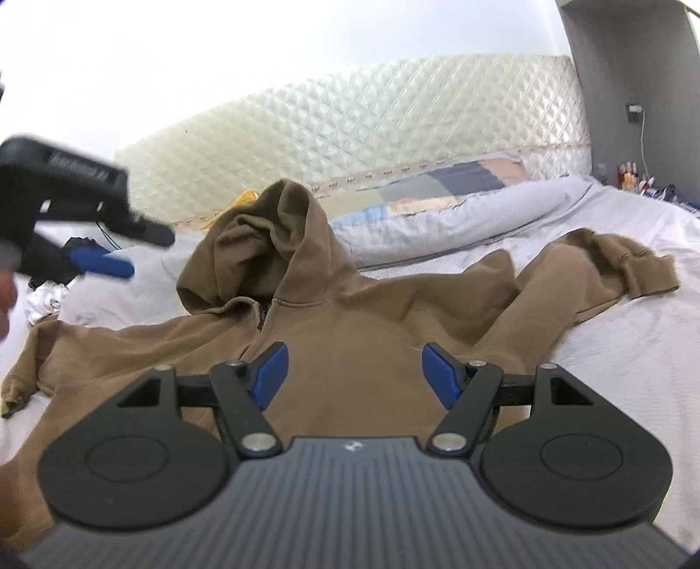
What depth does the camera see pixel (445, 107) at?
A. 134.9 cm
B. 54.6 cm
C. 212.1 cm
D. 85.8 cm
D
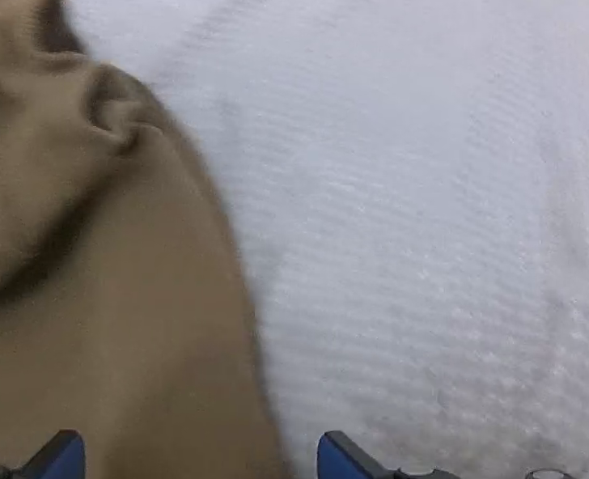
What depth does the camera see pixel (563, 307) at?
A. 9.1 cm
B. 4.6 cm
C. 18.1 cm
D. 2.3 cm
C
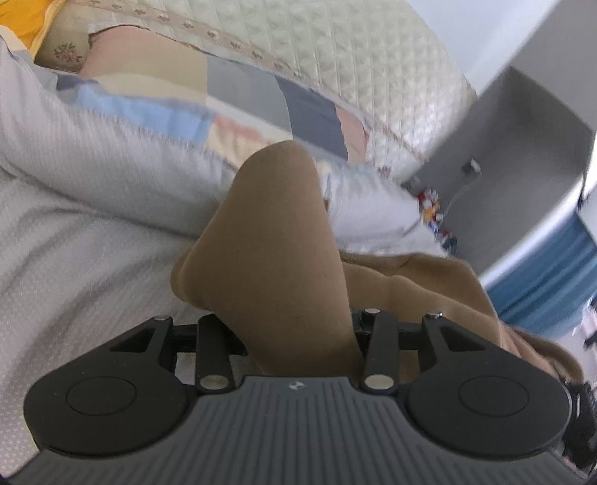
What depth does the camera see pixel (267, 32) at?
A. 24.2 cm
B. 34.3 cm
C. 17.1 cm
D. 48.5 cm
D
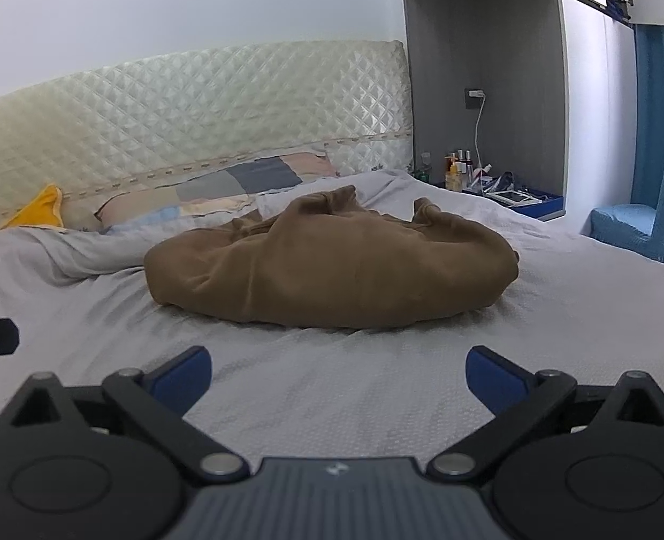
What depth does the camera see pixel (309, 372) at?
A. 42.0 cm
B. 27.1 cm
A
